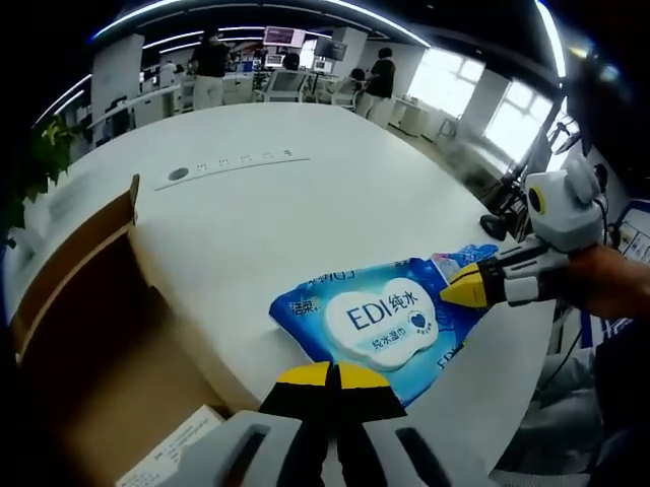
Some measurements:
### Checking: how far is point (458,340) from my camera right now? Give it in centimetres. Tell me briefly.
From the viewpoint of this photo, point (458,340) is 16.6 centimeters away.

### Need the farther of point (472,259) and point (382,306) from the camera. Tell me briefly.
Of the two, point (472,259) and point (382,306), the farther is point (472,259).

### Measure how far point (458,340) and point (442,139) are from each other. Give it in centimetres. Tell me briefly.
Taking depth into account, point (458,340) and point (442,139) are 448.8 centimeters apart.

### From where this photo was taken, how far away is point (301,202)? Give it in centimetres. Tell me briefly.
From where the picture was taken, point (301,202) is about 28.6 centimeters away.

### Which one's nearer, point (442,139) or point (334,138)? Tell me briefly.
Point (442,139) and point (334,138) differ in depth, and the closer of them is point (334,138).

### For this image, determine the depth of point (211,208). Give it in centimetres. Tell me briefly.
From the viewpoint of this photo, point (211,208) is 24.2 centimeters away.

